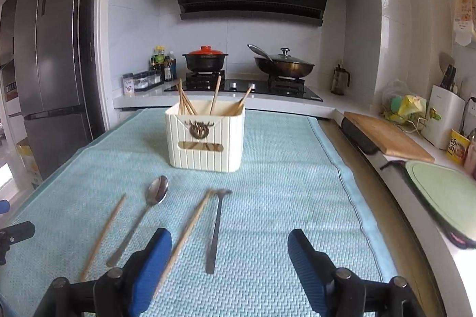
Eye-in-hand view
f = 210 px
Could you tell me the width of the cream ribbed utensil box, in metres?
0.161 metres
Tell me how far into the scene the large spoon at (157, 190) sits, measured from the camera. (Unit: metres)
0.370 metres, roughly.
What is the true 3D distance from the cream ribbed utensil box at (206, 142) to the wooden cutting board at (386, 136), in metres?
Straight line: 0.511 metres.
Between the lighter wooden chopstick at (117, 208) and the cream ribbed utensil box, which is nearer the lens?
The nearer one is the lighter wooden chopstick.
